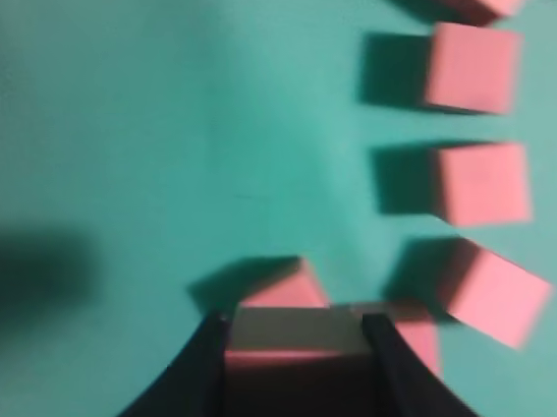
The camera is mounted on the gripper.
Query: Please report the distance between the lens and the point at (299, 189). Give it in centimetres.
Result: 22.0 cm.
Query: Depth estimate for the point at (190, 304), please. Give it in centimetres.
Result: 23.2 cm.
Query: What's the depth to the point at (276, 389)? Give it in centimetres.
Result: 9.3 cm.
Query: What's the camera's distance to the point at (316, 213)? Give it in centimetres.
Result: 22.1 cm.
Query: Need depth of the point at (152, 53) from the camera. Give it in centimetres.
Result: 21.5 cm.
